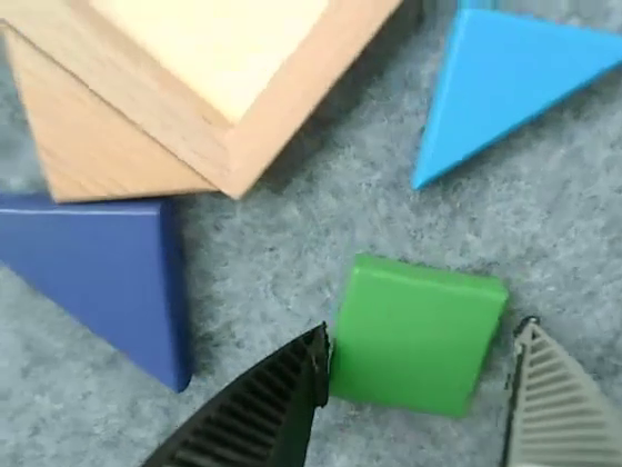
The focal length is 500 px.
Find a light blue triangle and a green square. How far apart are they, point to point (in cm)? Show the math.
Light blue triangle: at (509, 66), depth ≈ 8.9 cm
Green square: at (415, 328), depth ≈ 10.8 cm
Offset in the image plane ≈ 5.0 cm
Depth offset = 10.8 - 8.9 = 1.9 cm
Total distance = sqrt(offset in the image plane^2 + depth offset^2) = sqrt(5.0^2 + 1.9^2) = 5.3 cm
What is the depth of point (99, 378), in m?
0.129
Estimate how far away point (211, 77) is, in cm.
9.7
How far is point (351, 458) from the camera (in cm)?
13.9
